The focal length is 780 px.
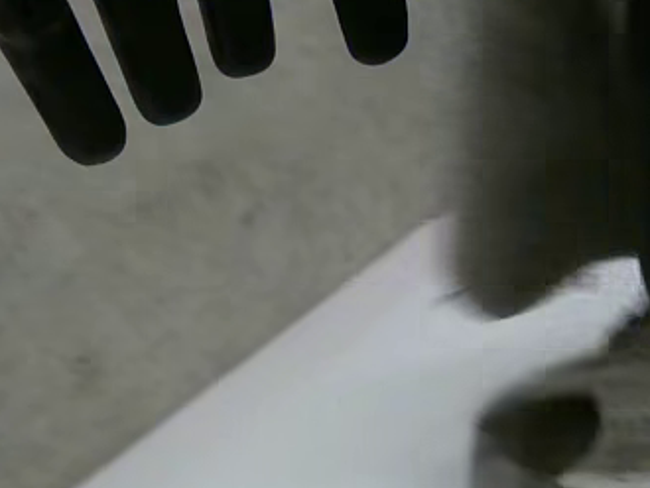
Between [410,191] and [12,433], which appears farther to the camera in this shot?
[410,191]

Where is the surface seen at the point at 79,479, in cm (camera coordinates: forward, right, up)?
(59.1, -18.6, -17.9)

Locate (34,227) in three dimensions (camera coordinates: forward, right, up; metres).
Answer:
(0.611, -0.225, 0.013)

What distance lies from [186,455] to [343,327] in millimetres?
160

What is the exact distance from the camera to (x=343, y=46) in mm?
838

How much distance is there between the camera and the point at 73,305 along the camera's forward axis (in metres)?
0.616

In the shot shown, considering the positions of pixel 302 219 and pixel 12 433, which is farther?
pixel 302 219

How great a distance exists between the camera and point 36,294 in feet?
1.974

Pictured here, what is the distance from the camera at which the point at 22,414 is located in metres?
0.578

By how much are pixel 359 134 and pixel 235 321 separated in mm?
255

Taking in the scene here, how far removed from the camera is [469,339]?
0.425m

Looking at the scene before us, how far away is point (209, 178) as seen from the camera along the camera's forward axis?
2.330 ft

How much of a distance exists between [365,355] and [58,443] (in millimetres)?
256

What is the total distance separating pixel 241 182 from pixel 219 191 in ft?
0.084

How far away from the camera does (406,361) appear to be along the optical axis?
44.4 cm

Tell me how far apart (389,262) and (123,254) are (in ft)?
0.838

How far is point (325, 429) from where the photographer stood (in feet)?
1.351

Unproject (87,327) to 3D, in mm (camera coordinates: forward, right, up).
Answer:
(618, -187, -67)

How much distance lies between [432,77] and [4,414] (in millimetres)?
589

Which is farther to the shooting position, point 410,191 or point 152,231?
point 410,191

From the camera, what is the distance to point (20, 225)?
0.605 meters
